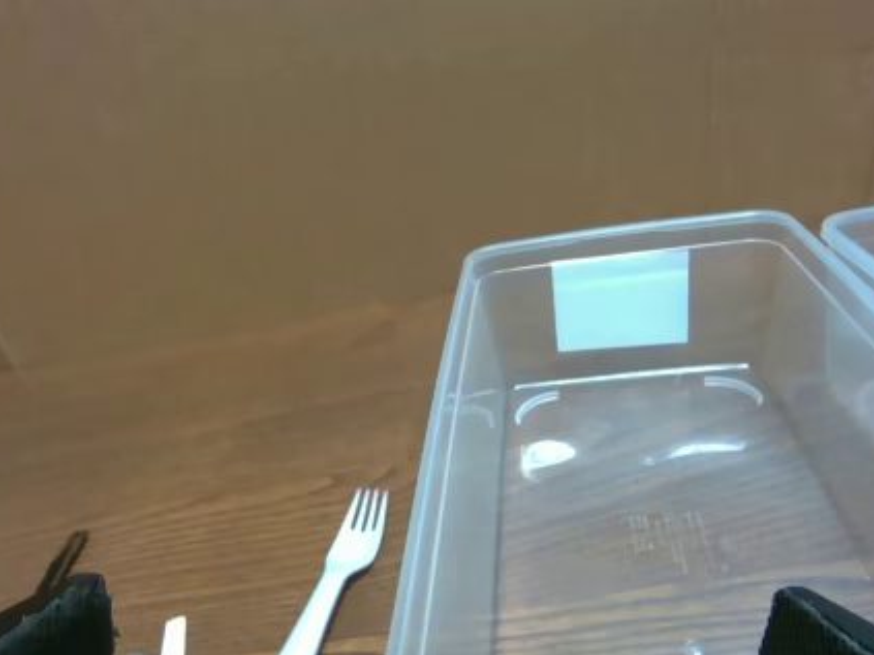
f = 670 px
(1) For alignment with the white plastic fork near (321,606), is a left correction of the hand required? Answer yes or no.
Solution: yes
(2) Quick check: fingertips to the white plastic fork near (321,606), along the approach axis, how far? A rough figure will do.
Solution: 0.16 meters
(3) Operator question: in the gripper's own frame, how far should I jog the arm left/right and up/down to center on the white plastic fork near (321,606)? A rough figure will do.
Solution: left: 0.06 meters, down: 0.17 meters
